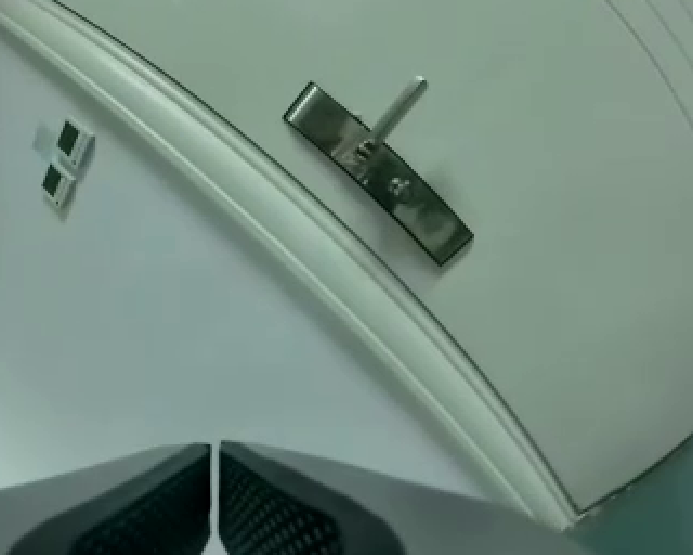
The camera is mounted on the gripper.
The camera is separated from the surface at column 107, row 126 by 45 cm.
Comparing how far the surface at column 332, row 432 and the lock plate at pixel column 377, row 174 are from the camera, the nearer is the lock plate at pixel column 377, row 174.
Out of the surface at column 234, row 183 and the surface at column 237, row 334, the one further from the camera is the surface at column 237, row 334.
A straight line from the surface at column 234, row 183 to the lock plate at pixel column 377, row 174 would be 21 cm long.
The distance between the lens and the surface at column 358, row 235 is 51 cm.
